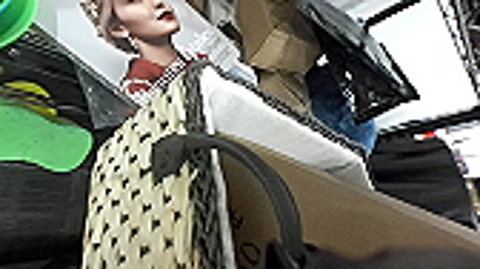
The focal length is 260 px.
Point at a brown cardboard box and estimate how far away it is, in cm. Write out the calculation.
Location: (281, 44)
Edges: (244, 37), (312, 37)
Size in pixels = 312 - 244 = 68 px
Real size ≈ 12.6 cm
Distance = focal length × real size / size in pixels = 260 × 12.6 / 68 = 48.2 cm
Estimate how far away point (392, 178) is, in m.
1.337
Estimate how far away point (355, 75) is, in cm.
48.7
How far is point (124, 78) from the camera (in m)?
0.328
